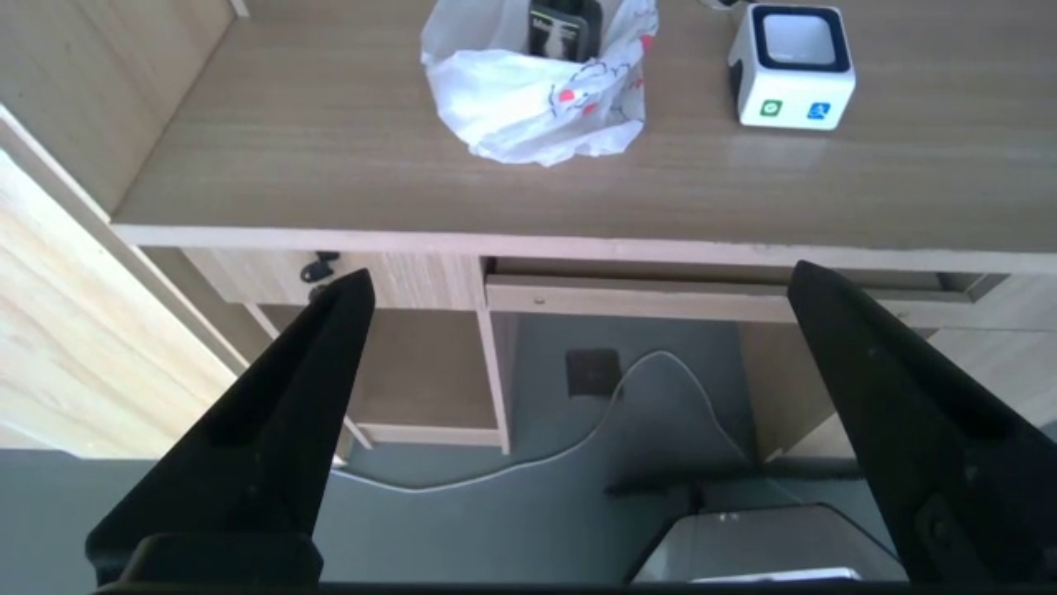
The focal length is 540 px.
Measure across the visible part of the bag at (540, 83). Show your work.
True size ≈ 21.5 cm
Opposite edges: (430, 83), (643, 83)
Apparent size = 643 - 430 = 213 px
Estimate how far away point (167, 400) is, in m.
0.797
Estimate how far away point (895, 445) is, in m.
0.094
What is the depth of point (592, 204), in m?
0.491
